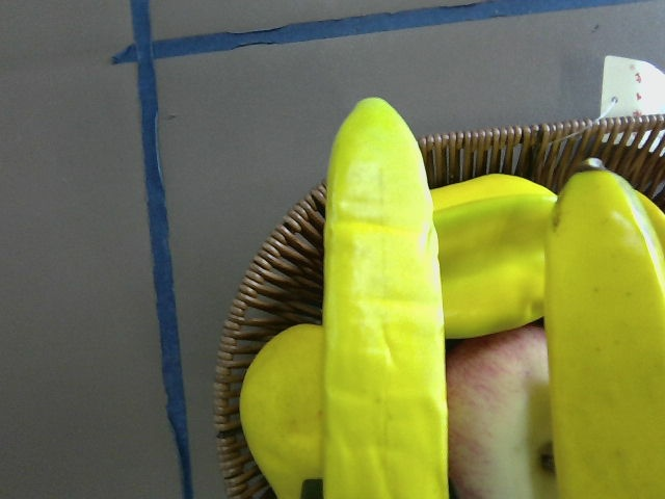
> Which is closer: point [371, 213], point [480, 348]?
A. point [371, 213]
B. point [480, 348]
A
> Could you estimate how far point [133, 360] is from the camera?
A. 6.3 cm
B. 48.7 cm
C. 12.5 cm
D. 24.7 cm
D
> I'd like to know how much farther point [69, 217] is than point [331, 213] from where the camera is.
A. 10.6 cm
B. 30.9 cm
C. 6.2 cm
D. 18.1 cm
A
> Nearer to camera: point [411, 309], or point [56, 316]?
A. point [56, 316]
B. point [411, 309]
B
> From point [331, 213], how far is point [133, 360]?
A. 31.6 cm
B. 15.9 cm
B
